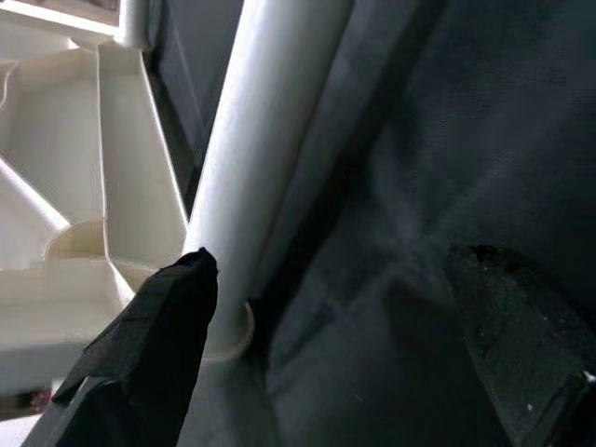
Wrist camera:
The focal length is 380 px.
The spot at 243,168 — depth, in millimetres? 125
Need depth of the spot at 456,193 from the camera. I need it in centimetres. 10.7
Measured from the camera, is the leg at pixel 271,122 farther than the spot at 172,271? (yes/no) Yes
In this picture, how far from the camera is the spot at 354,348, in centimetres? 13.9
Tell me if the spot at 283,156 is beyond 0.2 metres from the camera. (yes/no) No
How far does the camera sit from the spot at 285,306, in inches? 7.0
